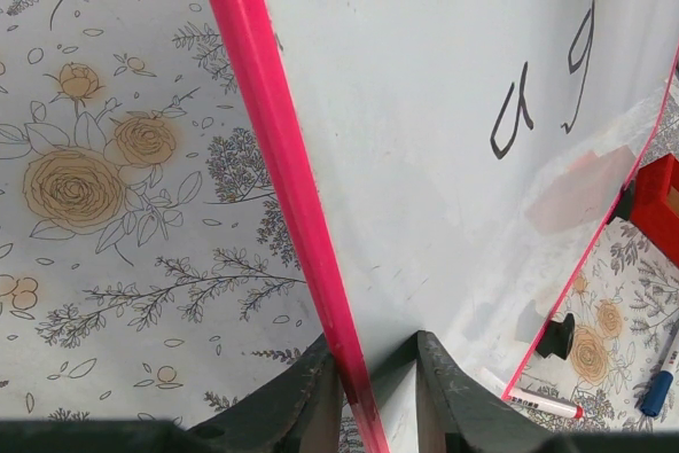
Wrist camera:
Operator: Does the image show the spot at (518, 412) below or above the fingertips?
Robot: below
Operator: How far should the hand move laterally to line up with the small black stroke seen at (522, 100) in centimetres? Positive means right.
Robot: 4.5
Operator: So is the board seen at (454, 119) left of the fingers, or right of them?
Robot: right
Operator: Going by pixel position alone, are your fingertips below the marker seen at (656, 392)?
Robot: no
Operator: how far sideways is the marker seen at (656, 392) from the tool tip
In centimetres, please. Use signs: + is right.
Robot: 20.5
